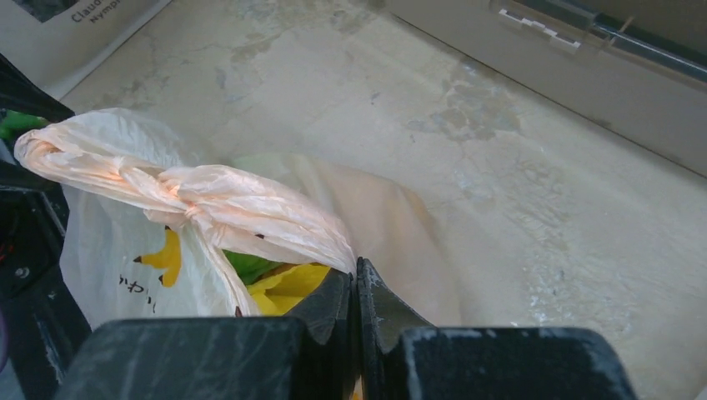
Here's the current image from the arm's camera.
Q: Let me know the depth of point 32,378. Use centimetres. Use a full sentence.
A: Along the camera's viewing axis, point 32,378 is 40.5 cm out.
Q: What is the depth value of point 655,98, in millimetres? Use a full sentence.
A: The range from the camera to point 655,98 is 266 mm.
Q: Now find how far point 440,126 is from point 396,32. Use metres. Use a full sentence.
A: A string stretched from point 396,32 to point 440,126 would measure 0.139 m.
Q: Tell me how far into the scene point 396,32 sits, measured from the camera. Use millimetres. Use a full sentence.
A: In camera coordinates, point 396,32 has a depth of 435 mm.
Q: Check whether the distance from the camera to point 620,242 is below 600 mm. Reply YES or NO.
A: YES
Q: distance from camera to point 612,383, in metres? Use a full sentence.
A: Point 612,383 sits 0.030 m from the camera.
